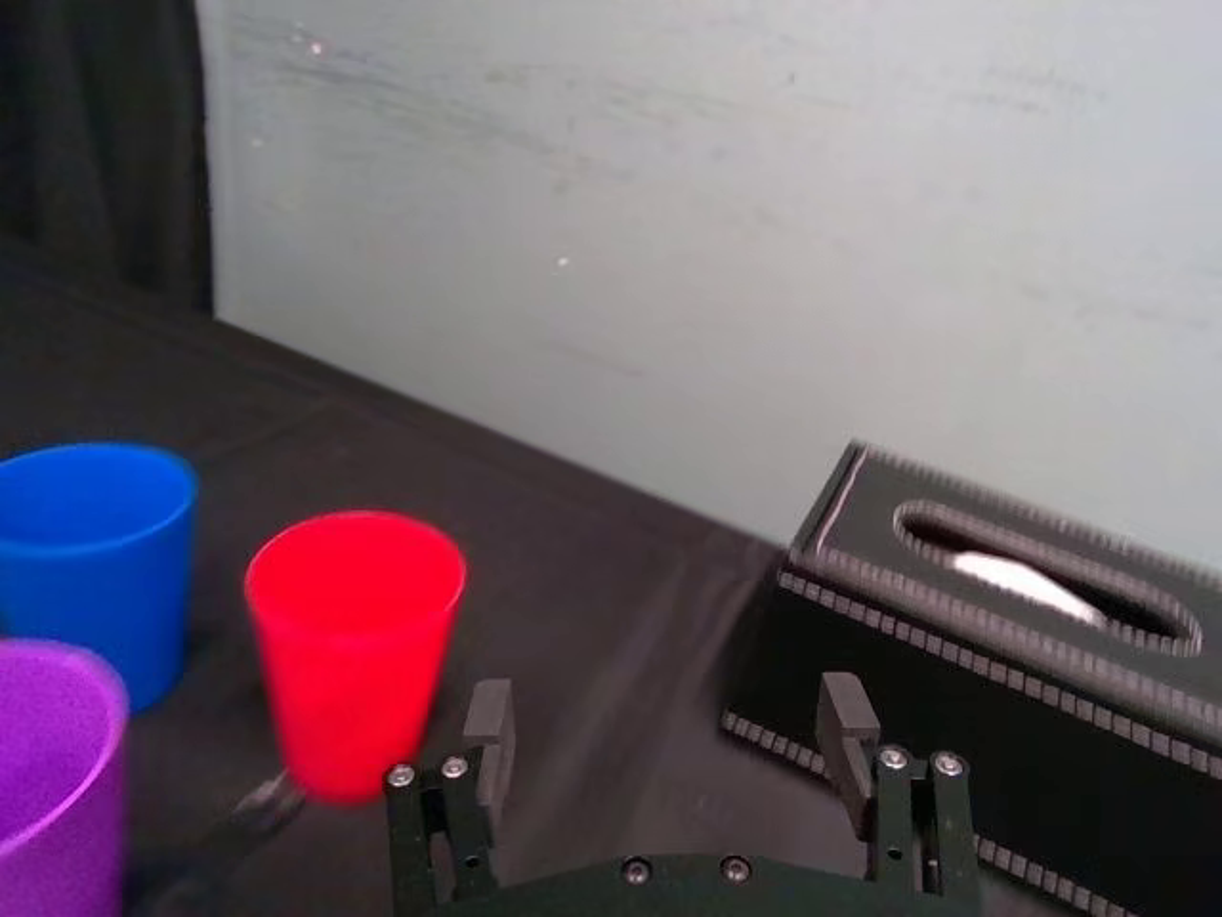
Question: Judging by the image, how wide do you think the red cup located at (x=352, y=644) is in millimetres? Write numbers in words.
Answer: Fifty-seven millimetres.

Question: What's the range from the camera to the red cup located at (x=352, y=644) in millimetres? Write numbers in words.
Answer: Two hundred six millimetres.

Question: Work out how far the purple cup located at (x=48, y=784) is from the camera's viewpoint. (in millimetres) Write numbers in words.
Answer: Two hundred three millimetres.

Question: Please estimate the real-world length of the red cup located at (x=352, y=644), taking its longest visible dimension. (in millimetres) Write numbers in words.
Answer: Ninety-five millimetres.

